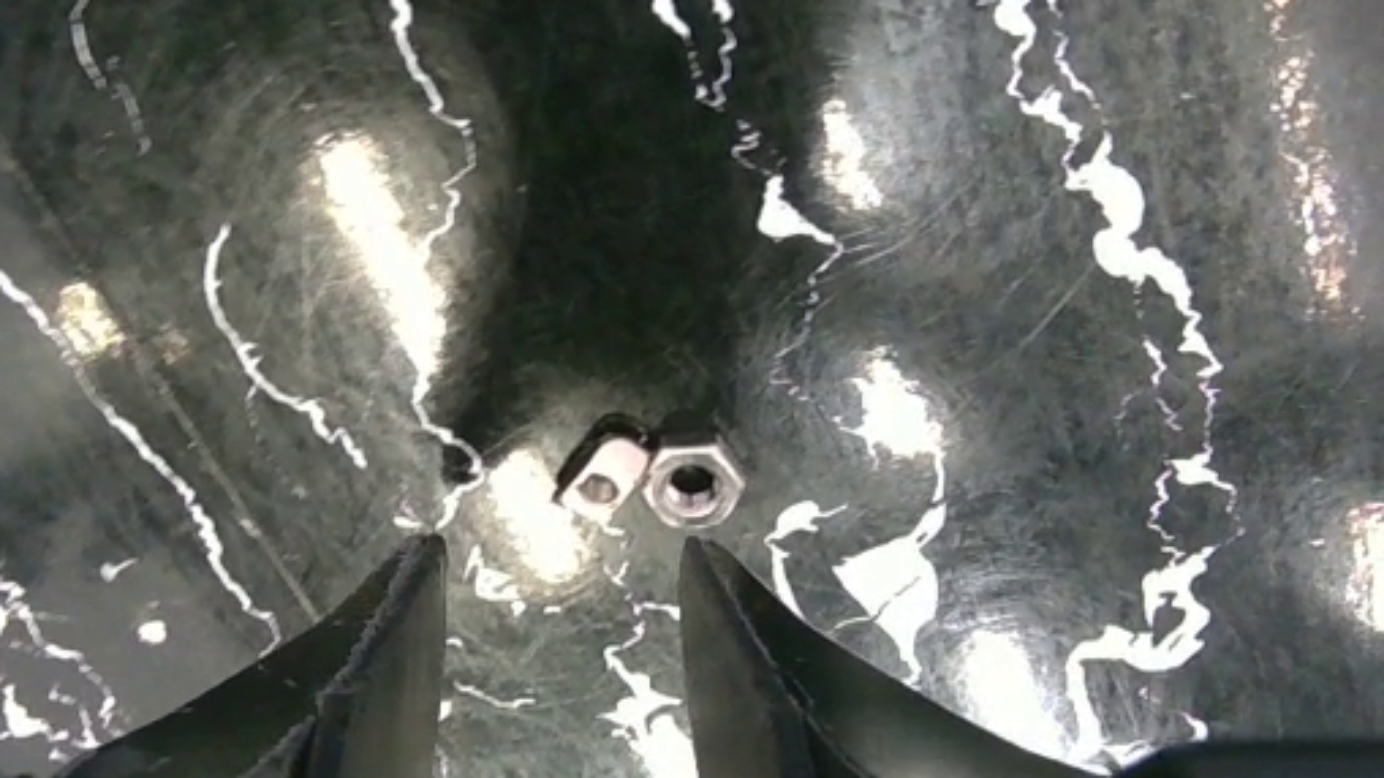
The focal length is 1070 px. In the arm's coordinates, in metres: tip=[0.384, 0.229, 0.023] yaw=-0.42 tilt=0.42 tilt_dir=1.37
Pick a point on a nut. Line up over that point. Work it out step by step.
Nut: pixel (692, 477)
Where the gripper would land: (570, 514)
Gap right in the picture ≈ 0.018 m
Gap up in the picture ≈ 0.007 m
Picture right, in the arm's axes = (cos(yaw), sin(yaw)) = (cos(-0.42), sin(-0.42)) = (0.913, -0.408)
Picture up, in the arm's axes = (-sin(yaw), cos(yaw)) = (0.408, 0.913)
Move = gap right × picture right + gap up × picture up = 0.018 × (0.913, -0.408) + 0.007 × (0.408, 0.913) = (0.019, -0.001) m
Goal = tip + move = (0.384, 0.229) + (0.019, -0.001) = (0.403, 0.228) m
Length of the move = √(0.019² + (-0.001)²) = 0.019 m
Lined up to begin with (within 0.02 m)? 0.019 < 0.02, so yes
